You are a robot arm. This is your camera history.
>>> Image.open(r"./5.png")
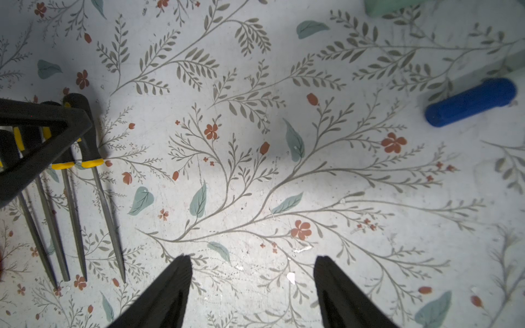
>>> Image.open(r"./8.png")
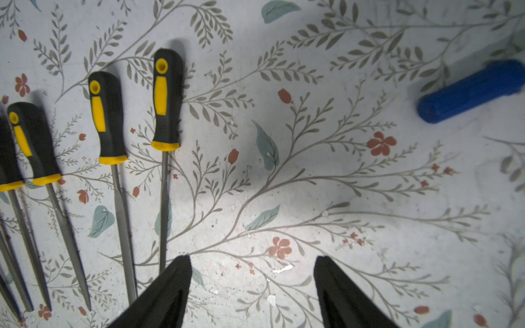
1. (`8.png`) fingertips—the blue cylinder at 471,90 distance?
~13.5 cm
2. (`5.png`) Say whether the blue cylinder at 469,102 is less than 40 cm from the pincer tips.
yes
